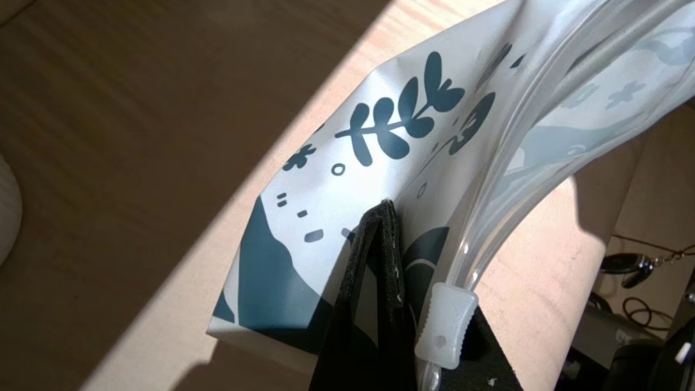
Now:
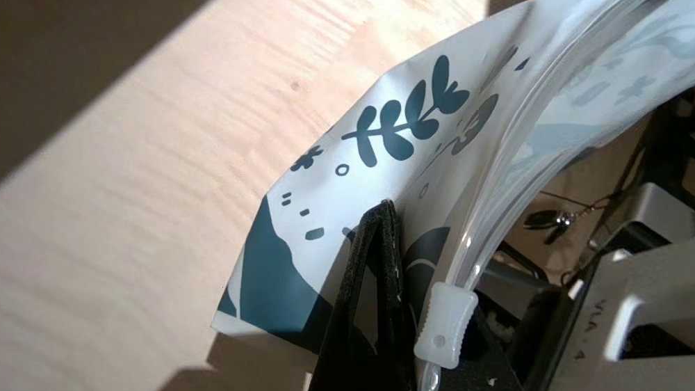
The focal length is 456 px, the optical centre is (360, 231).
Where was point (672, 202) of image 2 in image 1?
out of view
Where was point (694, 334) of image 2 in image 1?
out of view
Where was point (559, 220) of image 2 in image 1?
[642, 265]
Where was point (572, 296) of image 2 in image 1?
[679, 361]
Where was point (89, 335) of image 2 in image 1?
out of view
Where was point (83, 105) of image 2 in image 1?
[196, 237]
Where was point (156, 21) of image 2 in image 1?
[260, 133]
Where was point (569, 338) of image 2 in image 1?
out of view
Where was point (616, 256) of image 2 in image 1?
out of view
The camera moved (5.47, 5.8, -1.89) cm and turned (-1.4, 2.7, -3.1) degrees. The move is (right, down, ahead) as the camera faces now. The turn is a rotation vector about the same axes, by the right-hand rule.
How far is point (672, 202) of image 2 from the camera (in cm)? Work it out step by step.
In image 1: out of view, so can't triangulate
Depth ≈ 46.3 cm
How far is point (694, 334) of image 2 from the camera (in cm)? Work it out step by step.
In image 1: out of view, so can't triangulate
Depth ≈ 41.2 cm
